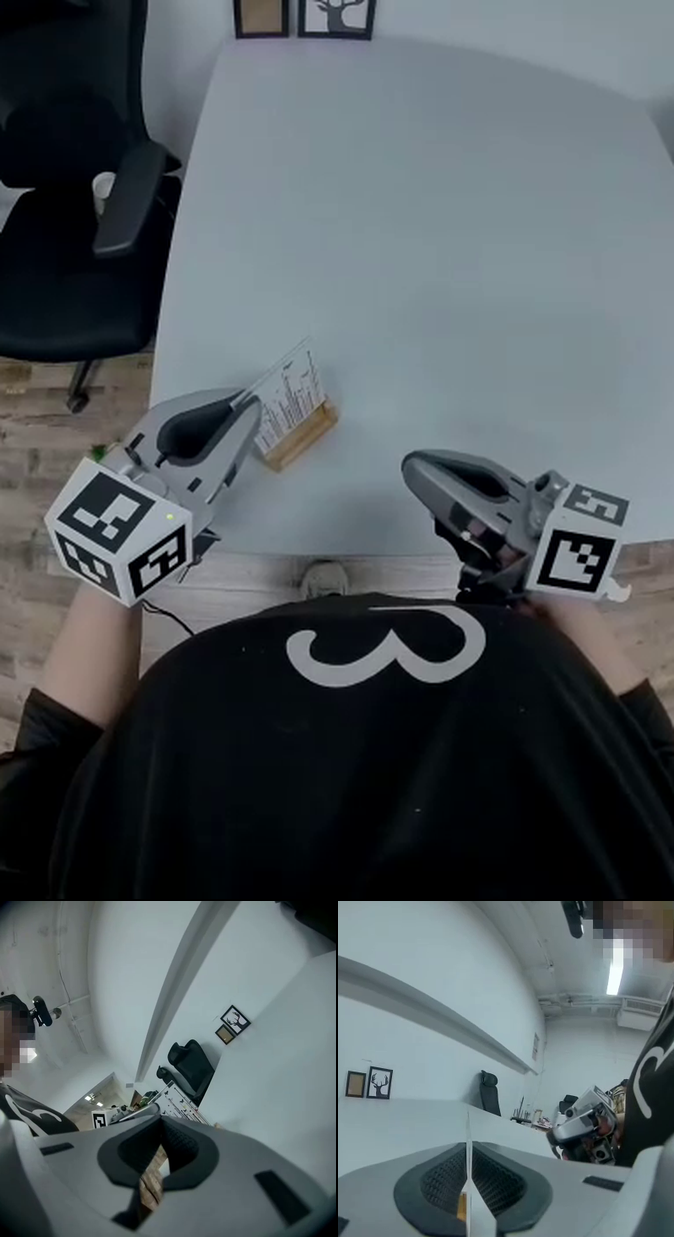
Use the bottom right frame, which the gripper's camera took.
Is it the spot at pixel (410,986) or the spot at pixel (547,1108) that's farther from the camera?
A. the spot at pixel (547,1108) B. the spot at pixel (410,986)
A.
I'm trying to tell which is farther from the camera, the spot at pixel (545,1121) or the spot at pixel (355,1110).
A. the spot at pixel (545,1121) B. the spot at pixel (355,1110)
A.
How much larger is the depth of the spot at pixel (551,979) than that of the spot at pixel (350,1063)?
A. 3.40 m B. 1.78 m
B.
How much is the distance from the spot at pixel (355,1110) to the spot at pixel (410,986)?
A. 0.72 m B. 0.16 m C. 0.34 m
A.
